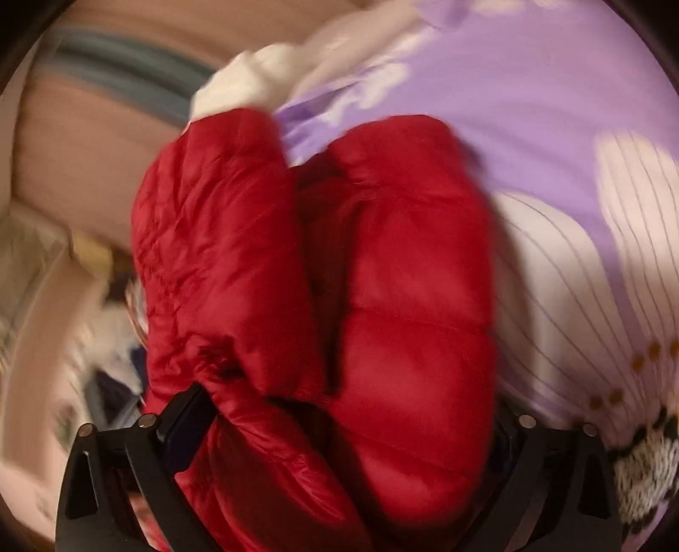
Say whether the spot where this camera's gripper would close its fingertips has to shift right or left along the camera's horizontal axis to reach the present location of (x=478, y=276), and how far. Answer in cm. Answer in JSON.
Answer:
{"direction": "right", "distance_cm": 4.2}

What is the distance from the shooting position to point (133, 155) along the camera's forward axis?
36.79 inches

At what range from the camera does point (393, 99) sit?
0.626 ft

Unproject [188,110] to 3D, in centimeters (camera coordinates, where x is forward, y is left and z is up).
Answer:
(85.7, 71.6, 85.4)

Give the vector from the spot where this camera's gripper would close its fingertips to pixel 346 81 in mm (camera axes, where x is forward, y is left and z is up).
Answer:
(160, -10, 340)

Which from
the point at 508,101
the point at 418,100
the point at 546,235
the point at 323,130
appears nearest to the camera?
the point at 546,235

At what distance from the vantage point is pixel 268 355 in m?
0.084

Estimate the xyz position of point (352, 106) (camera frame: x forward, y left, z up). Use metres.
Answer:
(0.259, -0.017, 0.224)

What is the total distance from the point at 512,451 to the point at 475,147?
0.445 feet

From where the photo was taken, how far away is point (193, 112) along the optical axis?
42.3cm

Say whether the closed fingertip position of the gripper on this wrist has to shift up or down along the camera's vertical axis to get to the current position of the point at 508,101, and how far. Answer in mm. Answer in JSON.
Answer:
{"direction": "up", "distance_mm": 142}

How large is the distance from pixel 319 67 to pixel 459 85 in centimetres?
30.4

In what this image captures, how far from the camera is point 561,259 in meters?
0.064

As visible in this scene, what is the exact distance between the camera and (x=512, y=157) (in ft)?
0.289

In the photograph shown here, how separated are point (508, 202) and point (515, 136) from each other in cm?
4.1

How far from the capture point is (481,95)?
10.9 centimetres

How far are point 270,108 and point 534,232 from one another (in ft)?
1.641

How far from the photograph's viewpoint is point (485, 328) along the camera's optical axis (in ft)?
0.229

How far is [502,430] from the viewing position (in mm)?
64

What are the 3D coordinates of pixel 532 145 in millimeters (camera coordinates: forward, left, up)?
(80, -88, 65)

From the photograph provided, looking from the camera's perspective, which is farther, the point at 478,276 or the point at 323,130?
the point at 323,130

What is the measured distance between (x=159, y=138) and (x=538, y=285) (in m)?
1.511

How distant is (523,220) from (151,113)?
148.5 centimetres

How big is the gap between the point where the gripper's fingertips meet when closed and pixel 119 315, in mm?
1635

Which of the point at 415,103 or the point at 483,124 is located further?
the point at 415,103

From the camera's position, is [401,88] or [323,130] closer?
[401,88]

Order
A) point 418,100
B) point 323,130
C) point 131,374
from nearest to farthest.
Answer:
point 418,100, point 323,130, point 131,374
